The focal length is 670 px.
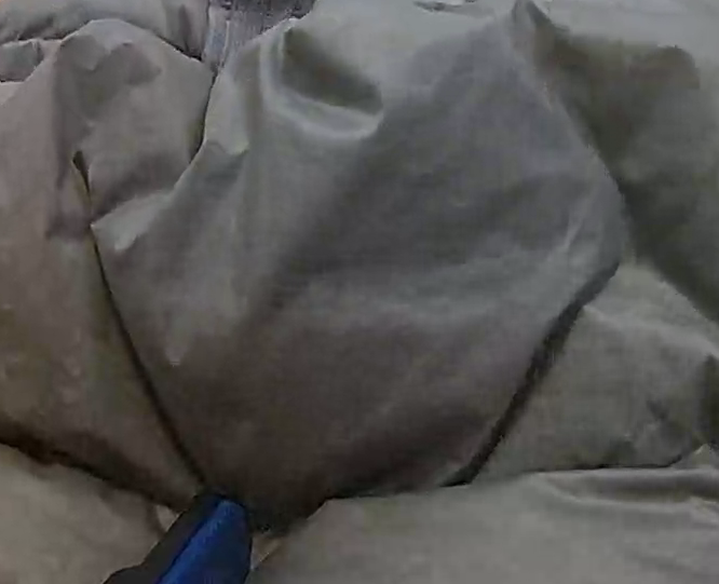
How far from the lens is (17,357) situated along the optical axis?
0.328 feet

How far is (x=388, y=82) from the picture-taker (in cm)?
9.8

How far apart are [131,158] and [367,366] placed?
0.057 meters

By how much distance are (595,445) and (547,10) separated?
7.6 cm

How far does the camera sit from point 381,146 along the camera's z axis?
0.095 meters

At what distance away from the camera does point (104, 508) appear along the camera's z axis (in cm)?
9.9

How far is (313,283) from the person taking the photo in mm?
95

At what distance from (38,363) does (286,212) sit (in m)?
0.049

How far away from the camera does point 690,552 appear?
0.077 metres

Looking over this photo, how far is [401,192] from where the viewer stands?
96mm

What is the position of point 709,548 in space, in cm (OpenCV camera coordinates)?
(4.7, 3.6, 7.7)

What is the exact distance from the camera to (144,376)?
0.103 meters

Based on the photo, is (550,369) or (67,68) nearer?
(550,369)

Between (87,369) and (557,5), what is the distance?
102 mm

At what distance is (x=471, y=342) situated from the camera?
9.2 centimetres

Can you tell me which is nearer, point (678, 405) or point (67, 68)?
point (678, 405)

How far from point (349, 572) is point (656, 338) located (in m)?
0.056

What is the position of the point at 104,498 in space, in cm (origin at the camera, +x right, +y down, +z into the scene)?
(-4.3, 3.2, 10.0)

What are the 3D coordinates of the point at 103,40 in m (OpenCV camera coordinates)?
(-0.054, -0.049, 0.120)

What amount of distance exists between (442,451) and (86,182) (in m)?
0.075
